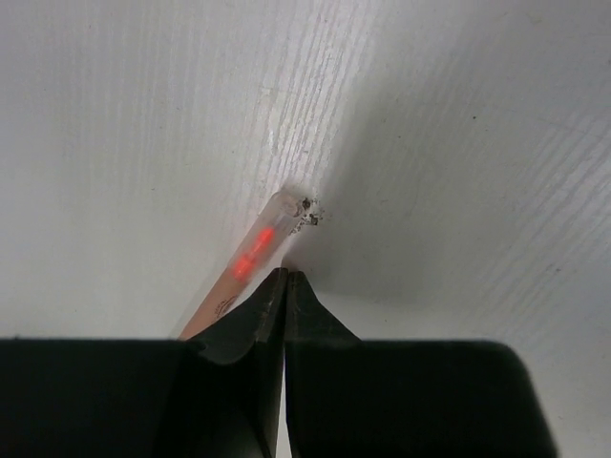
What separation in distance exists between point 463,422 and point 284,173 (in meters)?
0.105

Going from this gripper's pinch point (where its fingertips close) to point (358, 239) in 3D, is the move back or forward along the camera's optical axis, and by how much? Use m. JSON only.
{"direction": "back", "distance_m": 0.018}

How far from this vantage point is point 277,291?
0.116 m

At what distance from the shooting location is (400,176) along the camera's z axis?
0.117 metres

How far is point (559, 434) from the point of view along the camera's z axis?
150mm

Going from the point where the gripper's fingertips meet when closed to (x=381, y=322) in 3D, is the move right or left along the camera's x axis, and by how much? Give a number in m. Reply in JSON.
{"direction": "right", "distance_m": 0.037}

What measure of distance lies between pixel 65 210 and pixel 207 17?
10.9 centimetres

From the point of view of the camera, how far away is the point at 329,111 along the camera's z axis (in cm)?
11.2

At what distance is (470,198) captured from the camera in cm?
11.4

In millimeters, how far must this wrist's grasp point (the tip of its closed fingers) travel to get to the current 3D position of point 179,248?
48

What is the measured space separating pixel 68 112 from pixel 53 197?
0.143 ft

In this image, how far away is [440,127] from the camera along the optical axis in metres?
0.106

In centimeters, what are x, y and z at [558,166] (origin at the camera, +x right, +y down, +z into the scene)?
(7.2, -1.9, 10.3)

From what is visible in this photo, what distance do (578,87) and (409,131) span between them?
0.138ft

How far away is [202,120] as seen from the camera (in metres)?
0.125

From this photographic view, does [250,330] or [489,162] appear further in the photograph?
[489,162]

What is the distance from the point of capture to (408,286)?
136mm

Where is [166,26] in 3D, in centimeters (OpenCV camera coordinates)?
(-4.1, -6.4, 11.3)

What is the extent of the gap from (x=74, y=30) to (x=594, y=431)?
24.0 cm

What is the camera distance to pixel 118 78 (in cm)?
12.6

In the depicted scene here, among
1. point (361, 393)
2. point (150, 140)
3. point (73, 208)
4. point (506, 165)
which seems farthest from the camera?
point (73, 208)

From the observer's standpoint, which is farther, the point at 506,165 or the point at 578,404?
the point at 578,404

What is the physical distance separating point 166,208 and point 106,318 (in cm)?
8.8

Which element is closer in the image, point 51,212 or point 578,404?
point 578,404

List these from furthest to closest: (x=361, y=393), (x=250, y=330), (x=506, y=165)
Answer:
(x=506, y=165)
(x=250, y=330)
(x=361, y=393)

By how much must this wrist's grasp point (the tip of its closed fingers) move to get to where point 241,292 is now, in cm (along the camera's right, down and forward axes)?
(-2.0, 0.7, 0.8)

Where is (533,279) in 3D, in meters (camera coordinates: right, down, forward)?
(0.076, 0.014, 0.121)
